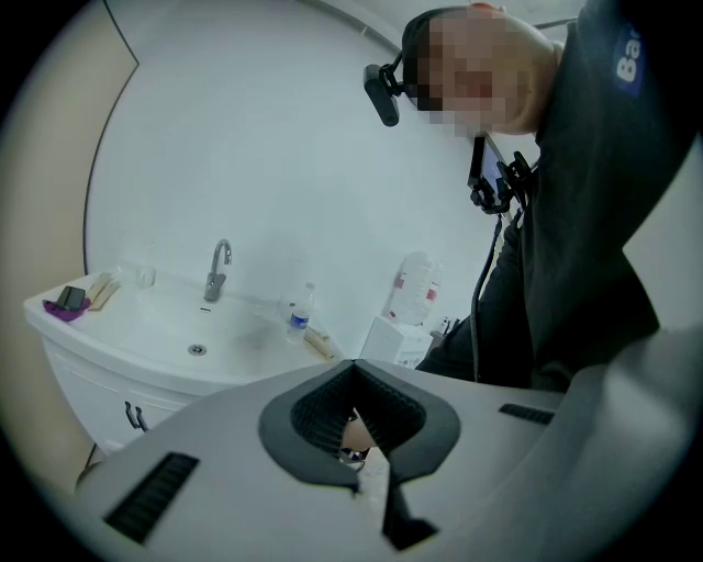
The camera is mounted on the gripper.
| the surface at column 352, row 181 distance from viewpoint | 78.5 centimeters |
| the surface at column 226, row 149 distance from viewpoint | 48.1 centimeters |
| the surface at column 459, row 193 distance from viewpoint | 124.3 centimeters |
| the surface at column 285, row 308 distance from viewpoint | 71.3 centimeters |
